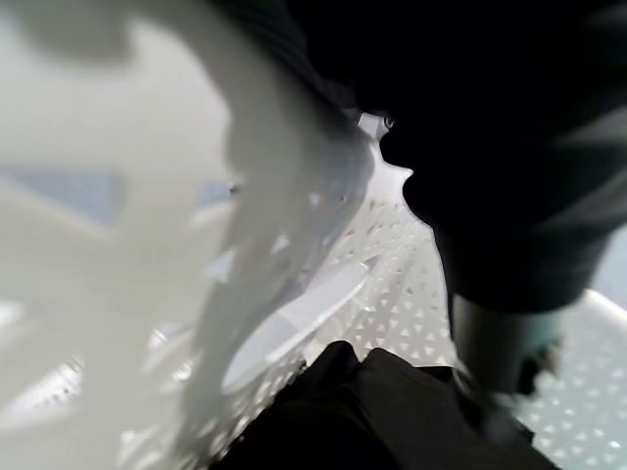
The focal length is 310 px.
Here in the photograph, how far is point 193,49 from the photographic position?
4.1 centimetres

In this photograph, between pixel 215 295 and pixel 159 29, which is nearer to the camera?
pixel 159 29

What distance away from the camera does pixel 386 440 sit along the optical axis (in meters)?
0.10

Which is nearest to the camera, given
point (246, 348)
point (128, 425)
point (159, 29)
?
point (159, 29)

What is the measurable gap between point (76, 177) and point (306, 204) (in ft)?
0.16

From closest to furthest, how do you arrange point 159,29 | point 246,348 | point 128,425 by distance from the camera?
point 159,29 → point 128,425 → point 246,348

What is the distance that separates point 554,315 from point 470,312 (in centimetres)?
1.6

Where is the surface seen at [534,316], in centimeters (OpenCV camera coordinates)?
(4.7, 1.4, 6.7)

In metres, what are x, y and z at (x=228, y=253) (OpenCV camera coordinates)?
(-0.019, 0.000, 0.064)

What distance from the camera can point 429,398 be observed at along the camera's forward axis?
4.56 inches

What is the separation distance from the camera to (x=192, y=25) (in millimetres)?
40

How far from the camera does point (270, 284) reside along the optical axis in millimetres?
87

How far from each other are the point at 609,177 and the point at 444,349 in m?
0.24

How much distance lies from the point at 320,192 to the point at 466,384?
0.07m

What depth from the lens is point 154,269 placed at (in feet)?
0.17

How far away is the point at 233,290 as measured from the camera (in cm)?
7.3

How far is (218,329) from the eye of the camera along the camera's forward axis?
3.00 inches

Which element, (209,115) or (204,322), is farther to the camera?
(204,322)

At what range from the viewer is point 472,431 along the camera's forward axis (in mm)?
105

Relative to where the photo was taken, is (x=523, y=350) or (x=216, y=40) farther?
(x=523, y=350)

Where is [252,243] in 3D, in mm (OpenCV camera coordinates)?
(-15, -2, 69)

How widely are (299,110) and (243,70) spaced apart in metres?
0.01
